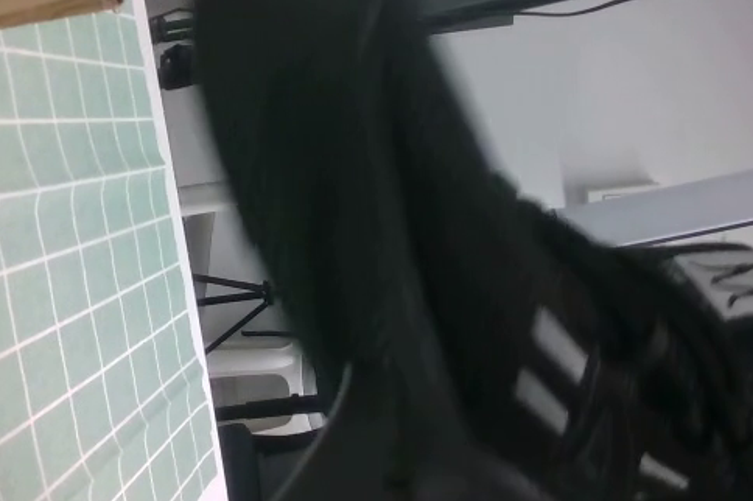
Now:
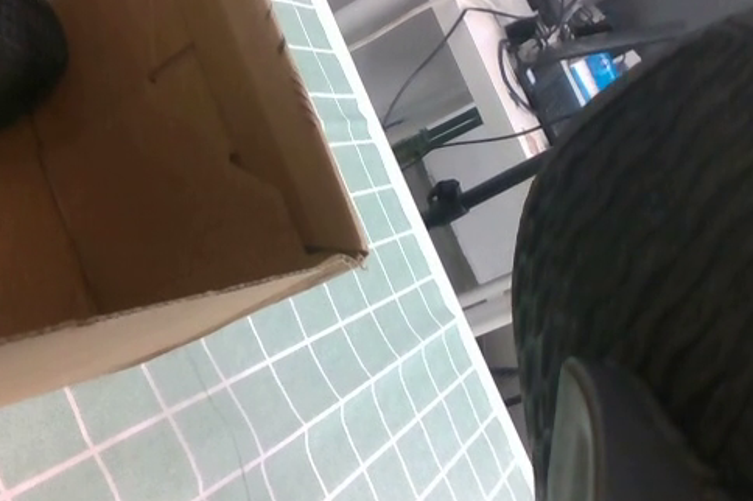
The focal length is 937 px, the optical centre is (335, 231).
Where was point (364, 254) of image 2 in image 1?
[119, 0]
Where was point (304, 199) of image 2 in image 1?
out of view
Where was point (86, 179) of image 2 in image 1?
out of view
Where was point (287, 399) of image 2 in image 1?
out of view
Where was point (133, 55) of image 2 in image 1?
out of view
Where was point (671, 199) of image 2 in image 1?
moved
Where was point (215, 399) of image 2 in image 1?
out of view
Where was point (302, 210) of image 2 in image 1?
out of view
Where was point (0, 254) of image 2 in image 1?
out of view
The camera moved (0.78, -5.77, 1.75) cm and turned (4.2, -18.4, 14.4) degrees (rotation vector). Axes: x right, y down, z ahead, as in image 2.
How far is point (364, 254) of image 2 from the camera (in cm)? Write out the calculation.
In image 1: (119, 0)
Lens distortion: small
With the camera's turn undone = (119, 0) rotated by (-4.2, 18.4, -14.4) degrees = (382, 98)
Parallax in y = 98 - 254 = -156 px
Pixels from centre = 98 - 231 = -133 px
Depth = (focal length * move down - pixels from centre * move ahead) / parallax = (937 * (-5.77) - (-133) * 1.75) / (-156) = (-5406.49 - (-232.75)) / (-156) = -5173.74 / (-156) = 33.2 cm
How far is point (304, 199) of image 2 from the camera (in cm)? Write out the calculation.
In image 1: out of view, so can't triangulate
Depth by eye: about 34.1 cm
